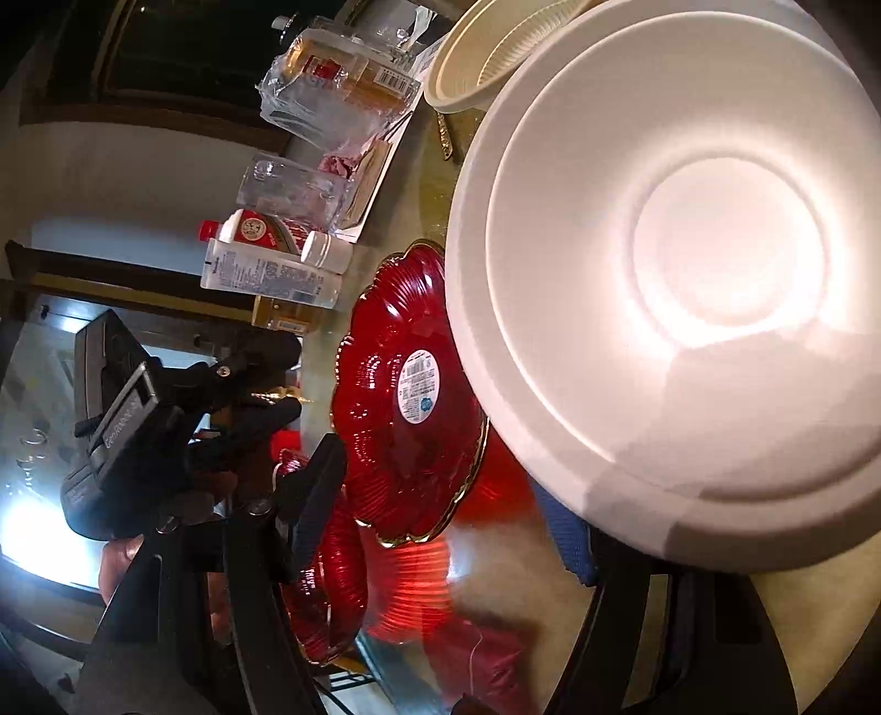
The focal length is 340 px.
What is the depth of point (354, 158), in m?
0.421
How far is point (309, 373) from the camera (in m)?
0.495
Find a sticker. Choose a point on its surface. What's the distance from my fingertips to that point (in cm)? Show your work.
Where the fingertips would meet: at (439, 453), depth ~ 12.9 cm
Sticker: at (420, 375), depth ~ 19.5 cm
Forward = object depth - fingertip depth = 19.5 - 12.9 = 6.6 cm
Right of the fingertips ~ -1.0 cm
Down from the fingertips ~ -2.7 cm
Straight-line distance = sqrt(forward**2 + right**2 + down**2) = sqrt(6.6**2 + (-1.0)**2 + (-2.7)**2) = 7.2 cm
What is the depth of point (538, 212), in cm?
10.0
